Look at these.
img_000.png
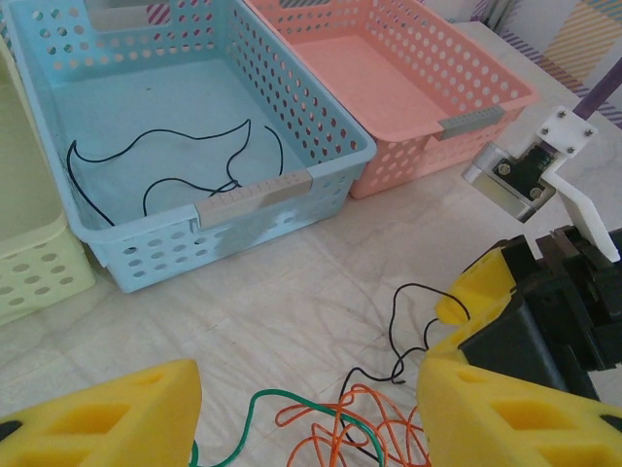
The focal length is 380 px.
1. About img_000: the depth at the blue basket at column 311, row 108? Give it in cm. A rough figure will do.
~34 cm
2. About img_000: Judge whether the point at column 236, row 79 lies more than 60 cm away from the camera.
no
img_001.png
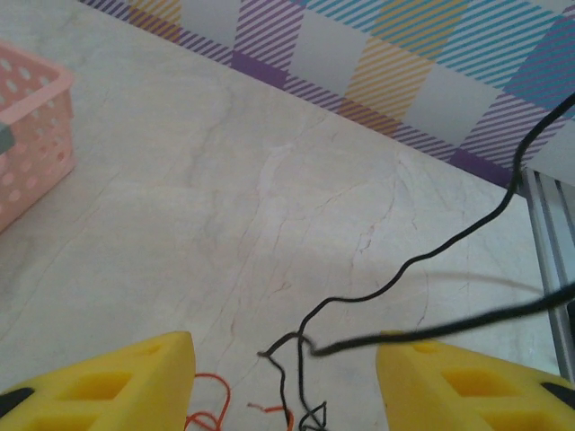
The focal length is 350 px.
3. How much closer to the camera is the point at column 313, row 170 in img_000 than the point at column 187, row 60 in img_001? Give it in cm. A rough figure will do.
17 cm
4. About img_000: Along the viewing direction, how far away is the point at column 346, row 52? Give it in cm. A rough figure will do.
~52 cm
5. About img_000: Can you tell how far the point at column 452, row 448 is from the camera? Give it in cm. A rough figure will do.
~7 cm
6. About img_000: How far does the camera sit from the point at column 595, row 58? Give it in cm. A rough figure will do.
~59 cm
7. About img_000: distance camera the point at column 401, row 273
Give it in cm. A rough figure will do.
~32 cm
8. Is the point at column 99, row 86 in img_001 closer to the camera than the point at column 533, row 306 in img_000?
no
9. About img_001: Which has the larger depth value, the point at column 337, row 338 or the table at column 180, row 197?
the table at column 180, row 197
